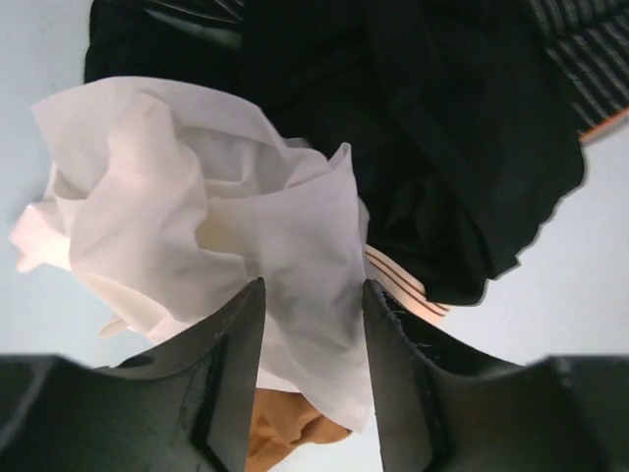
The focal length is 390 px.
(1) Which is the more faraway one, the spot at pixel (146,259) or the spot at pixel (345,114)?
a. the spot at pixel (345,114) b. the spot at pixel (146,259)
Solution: a.
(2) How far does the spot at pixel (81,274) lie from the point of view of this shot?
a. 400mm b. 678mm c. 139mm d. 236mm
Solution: c.
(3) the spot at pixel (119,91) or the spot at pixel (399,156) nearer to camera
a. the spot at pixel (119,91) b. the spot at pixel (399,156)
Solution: a.
